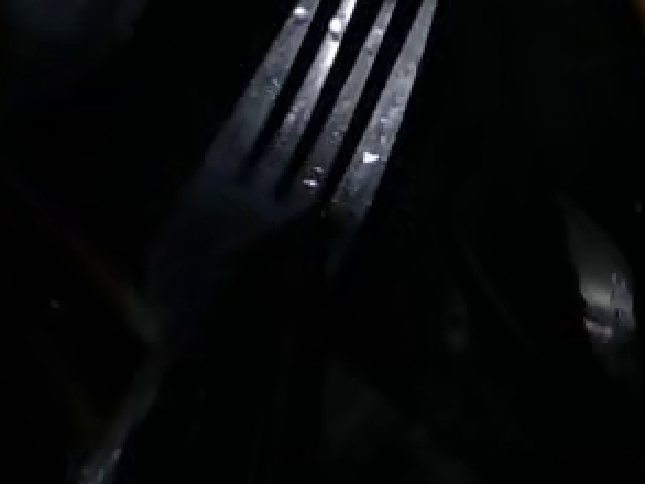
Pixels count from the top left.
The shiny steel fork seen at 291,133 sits 13.4 cm from the camera.
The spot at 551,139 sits 12.9 cm from the camera.
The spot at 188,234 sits 12.7 cm from the camera.
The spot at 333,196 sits 12.8 cm from the camera.
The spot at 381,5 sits 14.5 cm from the camera.
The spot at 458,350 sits 11.3 cm from the camera.
